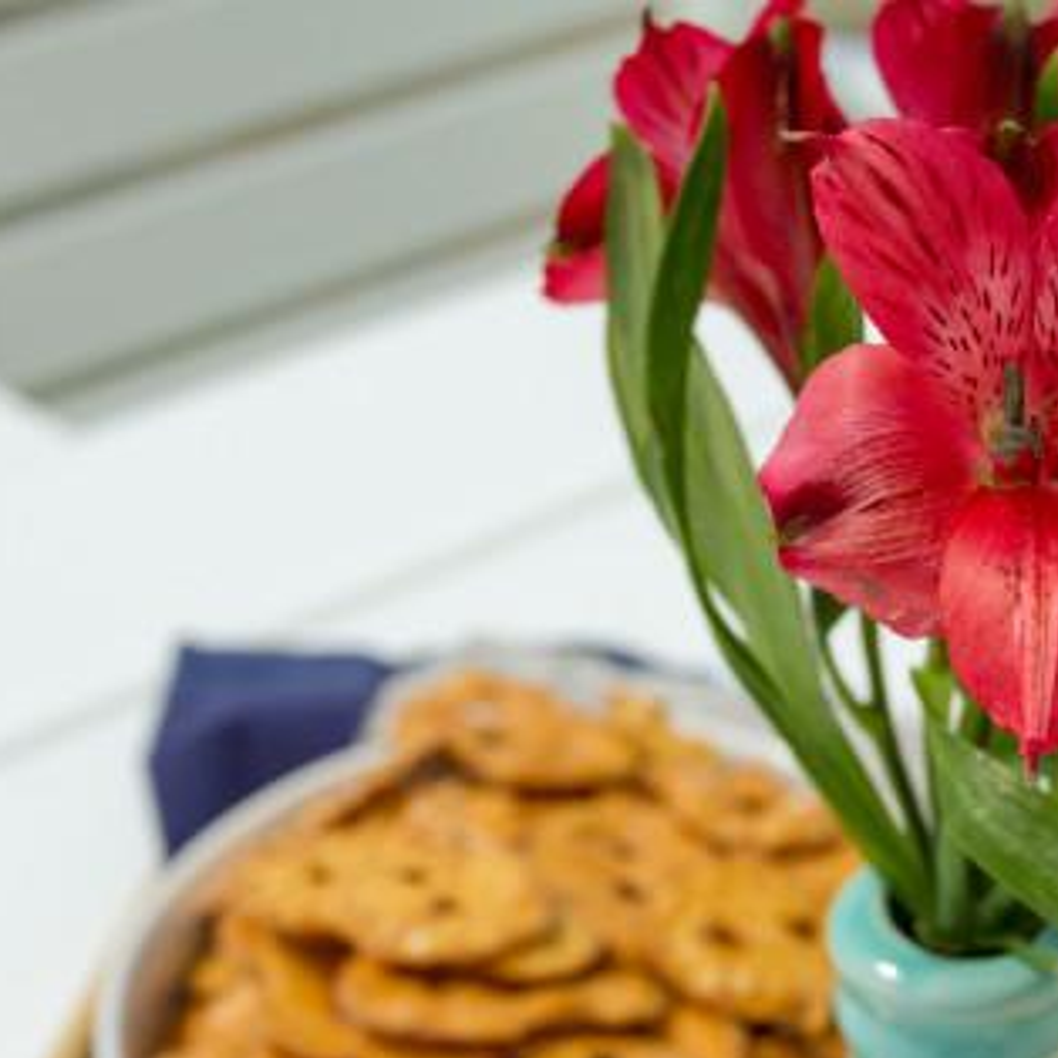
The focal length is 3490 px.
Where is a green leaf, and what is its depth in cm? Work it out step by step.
Location: (742, 523)
Edge pixels: (716, 99), (904, 894)
Apparent size = sqrt((904 - 716)**2 + (894 - 99)**2) = 817 px
Physical size ~ 11.2 cm
Depth = focal length * physical size / apparent size = 3490 * 11.2 / 817 = 47.8 cm
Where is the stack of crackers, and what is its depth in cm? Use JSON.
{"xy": [513, 1002], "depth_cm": 59.7}
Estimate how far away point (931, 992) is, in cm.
47.9
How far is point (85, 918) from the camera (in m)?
0.775
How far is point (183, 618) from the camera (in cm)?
88.6
